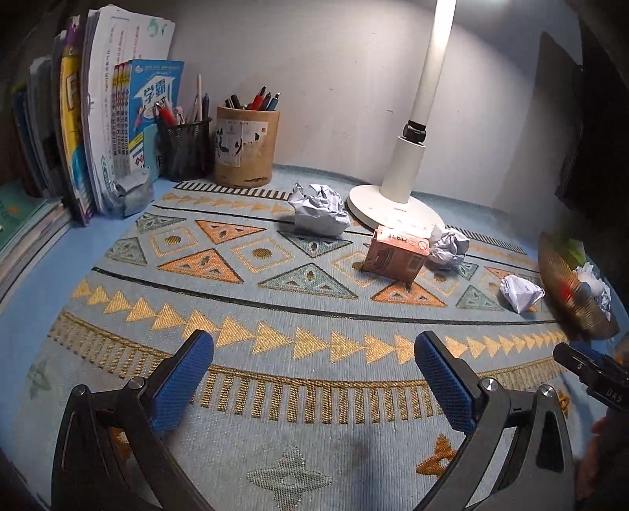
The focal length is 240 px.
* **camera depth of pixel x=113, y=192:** 9 in
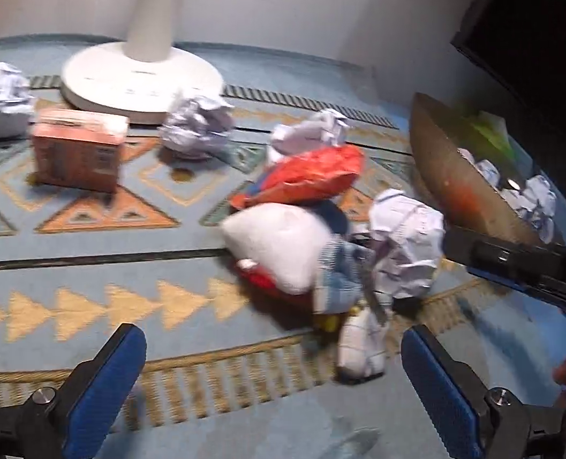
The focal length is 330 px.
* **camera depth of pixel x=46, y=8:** 9 in
